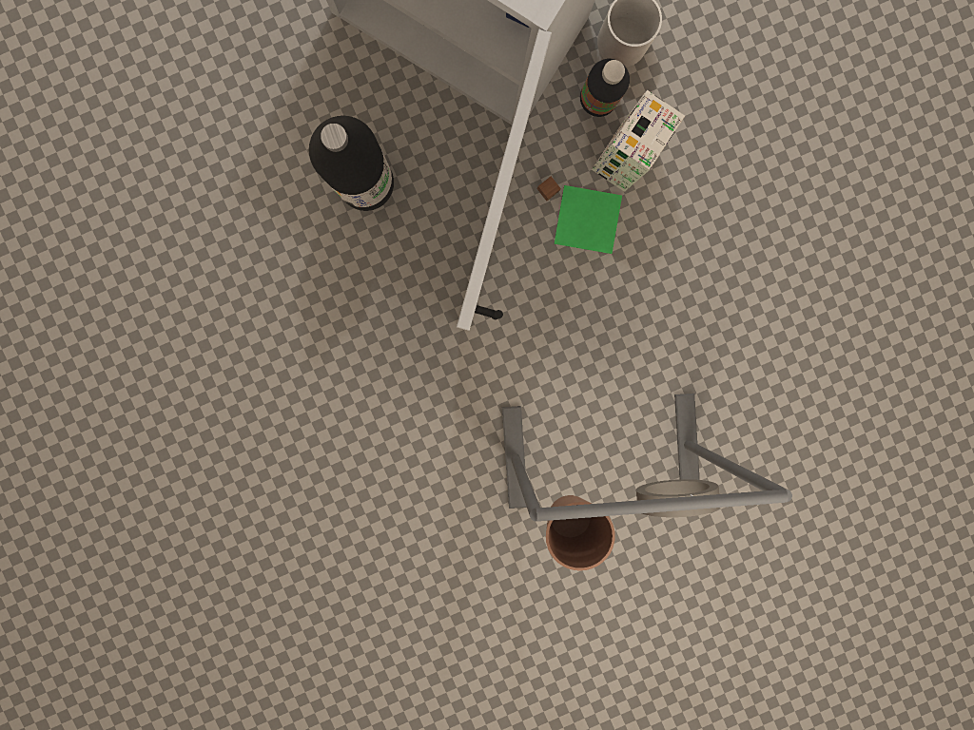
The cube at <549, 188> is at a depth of 1.3 m.
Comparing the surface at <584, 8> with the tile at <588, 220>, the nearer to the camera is the surface at <584, 8>.
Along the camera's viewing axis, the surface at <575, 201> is 1.3 m out.
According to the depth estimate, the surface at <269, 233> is 1.3 m from the camera.
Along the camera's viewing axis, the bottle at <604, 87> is 1.2 m out.
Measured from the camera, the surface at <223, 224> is 1.3 m away.
